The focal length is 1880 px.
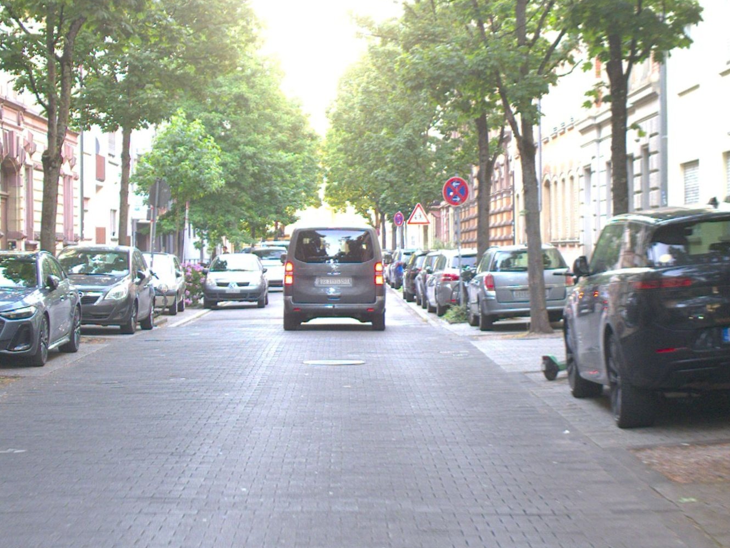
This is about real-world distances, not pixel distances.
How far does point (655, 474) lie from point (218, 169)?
124 ft

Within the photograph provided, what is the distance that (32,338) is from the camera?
23284 mm

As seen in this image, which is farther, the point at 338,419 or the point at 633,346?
the point at 338,419

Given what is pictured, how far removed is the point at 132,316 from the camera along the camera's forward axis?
3256cm

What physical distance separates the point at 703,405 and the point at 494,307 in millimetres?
17872

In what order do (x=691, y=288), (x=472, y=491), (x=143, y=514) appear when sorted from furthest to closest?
(x=691, y=288) → (x=472, y=491) → (x=143, y=514)

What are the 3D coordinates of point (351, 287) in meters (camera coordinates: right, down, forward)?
(-0.24, 0.24, 33.33)

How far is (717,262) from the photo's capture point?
576 inches

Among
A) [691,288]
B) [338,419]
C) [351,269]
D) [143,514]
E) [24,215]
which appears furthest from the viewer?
[24,215]

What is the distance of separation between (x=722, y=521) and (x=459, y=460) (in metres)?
3.39

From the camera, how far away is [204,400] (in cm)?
1899

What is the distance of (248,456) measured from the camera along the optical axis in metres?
14.1

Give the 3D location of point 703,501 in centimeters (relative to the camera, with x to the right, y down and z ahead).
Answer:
(208, 139, 1165)

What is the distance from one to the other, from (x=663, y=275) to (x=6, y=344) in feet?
35.6

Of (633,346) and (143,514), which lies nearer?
(143,514)

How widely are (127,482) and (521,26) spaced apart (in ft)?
66.7

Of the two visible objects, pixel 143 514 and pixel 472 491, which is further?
pixel 472 491

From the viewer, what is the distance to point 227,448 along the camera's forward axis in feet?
48.1

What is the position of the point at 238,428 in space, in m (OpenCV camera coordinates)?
(-1.07, 1.30, 16.00)

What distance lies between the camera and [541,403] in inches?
738

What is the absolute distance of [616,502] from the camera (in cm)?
1188

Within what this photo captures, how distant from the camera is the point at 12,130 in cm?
4457

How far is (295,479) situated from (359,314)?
2136 centimetres
